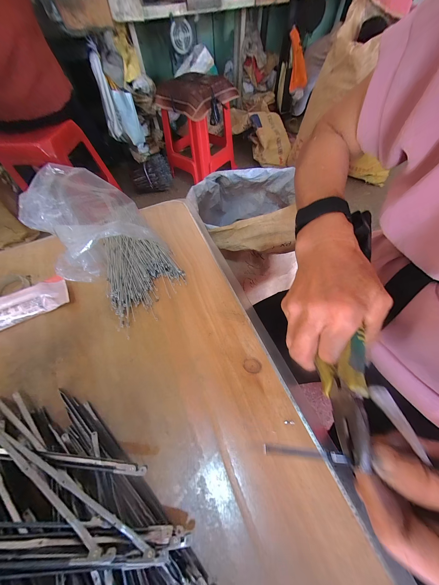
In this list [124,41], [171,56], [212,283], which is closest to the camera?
[212,283]

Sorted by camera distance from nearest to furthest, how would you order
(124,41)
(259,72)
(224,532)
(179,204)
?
(224,532) → (179,204) → (124,41) → (259,72)

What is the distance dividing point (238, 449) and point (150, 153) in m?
2.016

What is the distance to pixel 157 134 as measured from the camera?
1.585 meters

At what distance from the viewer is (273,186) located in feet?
1.897

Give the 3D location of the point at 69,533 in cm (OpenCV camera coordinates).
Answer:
(-11.0, 17.8, 14.1)

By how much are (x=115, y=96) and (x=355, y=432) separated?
6.114 feet

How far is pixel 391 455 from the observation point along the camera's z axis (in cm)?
12.6

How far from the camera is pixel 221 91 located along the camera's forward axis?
1151 millimetres

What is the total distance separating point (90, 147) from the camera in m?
1.079

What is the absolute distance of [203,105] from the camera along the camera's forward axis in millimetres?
1078

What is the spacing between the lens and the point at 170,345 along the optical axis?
0.787 ft

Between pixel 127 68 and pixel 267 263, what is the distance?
1.635 m

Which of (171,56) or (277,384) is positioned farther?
(171,56)

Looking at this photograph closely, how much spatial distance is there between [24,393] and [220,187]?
2.248 ft

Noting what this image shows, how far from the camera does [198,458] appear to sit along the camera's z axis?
186 millimetres

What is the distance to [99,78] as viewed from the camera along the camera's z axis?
1.111m

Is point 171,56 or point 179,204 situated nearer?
point 179,204

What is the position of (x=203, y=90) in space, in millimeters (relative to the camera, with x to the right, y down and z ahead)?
(-90, -1136, 1077)

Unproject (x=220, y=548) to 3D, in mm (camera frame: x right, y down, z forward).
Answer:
(1, 210, 157)

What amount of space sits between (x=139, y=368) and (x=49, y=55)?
137.9 cm

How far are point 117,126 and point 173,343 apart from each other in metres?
1.718

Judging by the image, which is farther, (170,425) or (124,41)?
(124,41)
